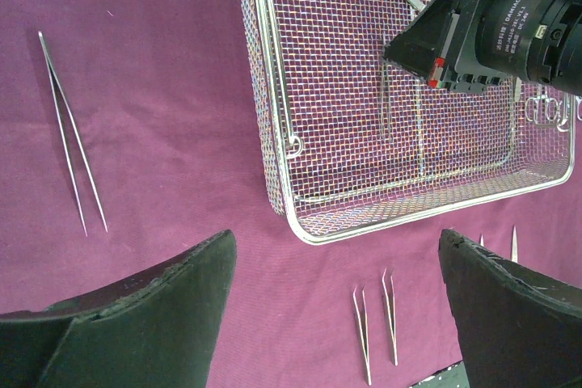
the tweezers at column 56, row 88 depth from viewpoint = 0.224 meters
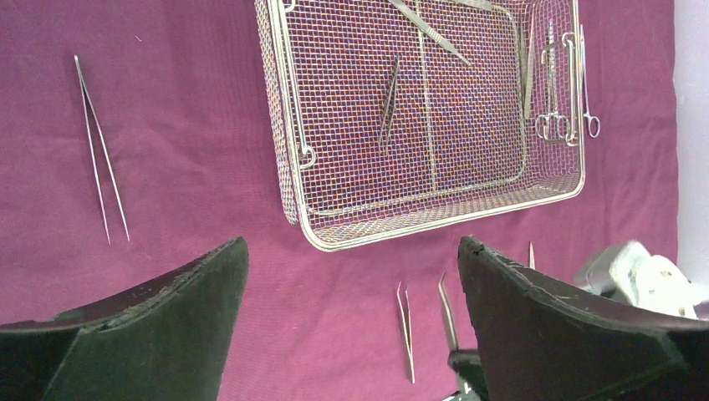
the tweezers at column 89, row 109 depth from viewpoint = 0.251 meters
